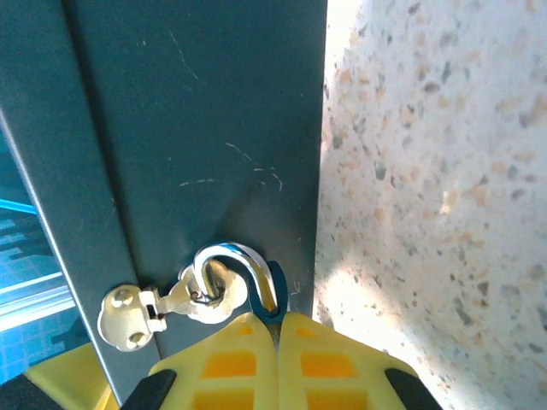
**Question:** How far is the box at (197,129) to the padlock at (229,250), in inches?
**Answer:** 1.2 inches

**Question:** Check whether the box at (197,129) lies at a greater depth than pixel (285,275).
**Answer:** nope

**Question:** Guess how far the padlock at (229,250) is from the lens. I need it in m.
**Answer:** 0.087 metres

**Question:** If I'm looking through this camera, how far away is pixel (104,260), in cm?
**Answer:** 8.1 centimetres

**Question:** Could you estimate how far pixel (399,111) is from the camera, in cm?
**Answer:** 7.3 centimetres

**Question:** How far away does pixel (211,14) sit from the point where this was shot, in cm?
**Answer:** 7.1 centimetres

